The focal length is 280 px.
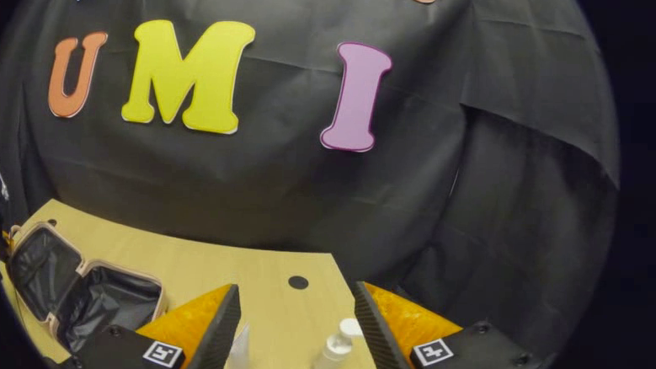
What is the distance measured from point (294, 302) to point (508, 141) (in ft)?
2.774

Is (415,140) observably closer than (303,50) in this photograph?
No

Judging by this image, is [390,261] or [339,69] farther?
[390,261]

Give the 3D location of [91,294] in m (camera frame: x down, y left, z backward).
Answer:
(0.255, 0.466, -0.351)

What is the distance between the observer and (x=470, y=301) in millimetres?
807

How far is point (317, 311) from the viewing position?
0.619 meters

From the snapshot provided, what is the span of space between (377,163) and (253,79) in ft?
1.451

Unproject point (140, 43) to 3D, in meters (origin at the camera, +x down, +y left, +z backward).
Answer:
(-0.435, 0.480, -0.512)

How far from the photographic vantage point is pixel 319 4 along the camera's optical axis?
597 mm

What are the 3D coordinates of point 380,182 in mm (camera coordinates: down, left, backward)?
(-9, -162, -840)

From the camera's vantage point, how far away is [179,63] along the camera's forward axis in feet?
1.864

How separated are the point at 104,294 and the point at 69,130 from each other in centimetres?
57.6

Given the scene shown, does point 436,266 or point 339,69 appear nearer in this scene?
point 339,69

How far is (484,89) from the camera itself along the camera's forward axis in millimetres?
774

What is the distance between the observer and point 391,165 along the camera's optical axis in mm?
830

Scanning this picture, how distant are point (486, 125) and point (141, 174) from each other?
1098 millimetres

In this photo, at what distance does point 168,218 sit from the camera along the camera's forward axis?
705 millimetres

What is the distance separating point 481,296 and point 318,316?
1.947ft

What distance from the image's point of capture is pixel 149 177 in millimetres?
647

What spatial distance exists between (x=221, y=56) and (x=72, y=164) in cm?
59.7

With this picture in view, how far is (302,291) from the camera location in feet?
2.229
